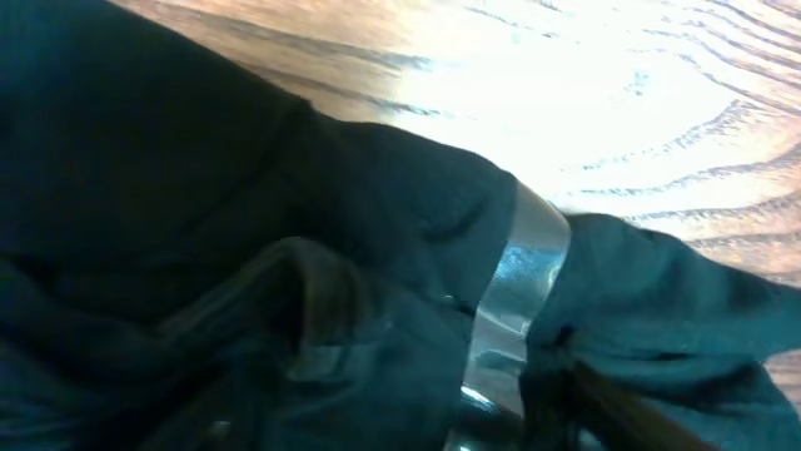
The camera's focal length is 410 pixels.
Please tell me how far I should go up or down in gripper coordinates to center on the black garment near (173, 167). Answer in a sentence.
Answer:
The up/down offset of the black garment near (173, 167) from the tool axis, in the gripper's frame, is 4.4cm up.
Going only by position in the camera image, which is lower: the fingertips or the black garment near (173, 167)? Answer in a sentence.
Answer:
In the camera image, the fingertips appear lower than the black garment near (173, 167).
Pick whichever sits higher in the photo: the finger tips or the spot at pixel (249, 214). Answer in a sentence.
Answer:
In the photo, the spot at pixel (249, 214) appears higher than the finger tips.
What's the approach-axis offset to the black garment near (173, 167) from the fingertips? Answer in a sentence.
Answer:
The approach-axis offset between the TCP and the black garment near (173, 167) is 1.9cm.
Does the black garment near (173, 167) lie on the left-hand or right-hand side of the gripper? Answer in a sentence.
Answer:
Compared with the jaws, the black garment near (173, 167) is off to the left.
